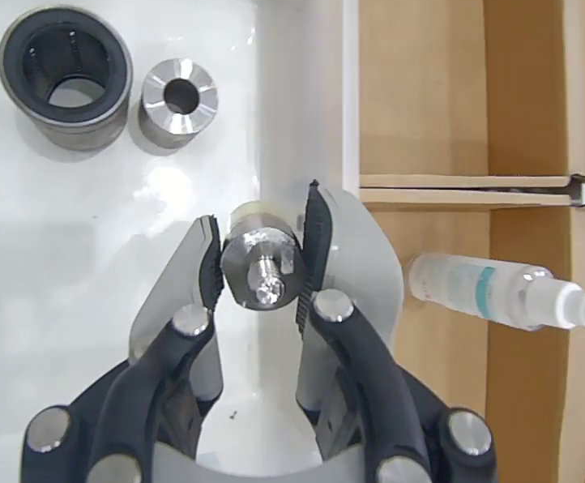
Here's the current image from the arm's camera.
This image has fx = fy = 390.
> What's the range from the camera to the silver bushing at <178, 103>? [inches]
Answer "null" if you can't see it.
I'd say 7.9 inches.
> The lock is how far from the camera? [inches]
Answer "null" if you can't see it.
null
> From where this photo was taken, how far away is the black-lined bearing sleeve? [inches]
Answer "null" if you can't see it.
The camera is 8.0 inches from the black-lined bearing sleeve.
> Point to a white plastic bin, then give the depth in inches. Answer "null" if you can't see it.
<339, 49>, 7.0 inches
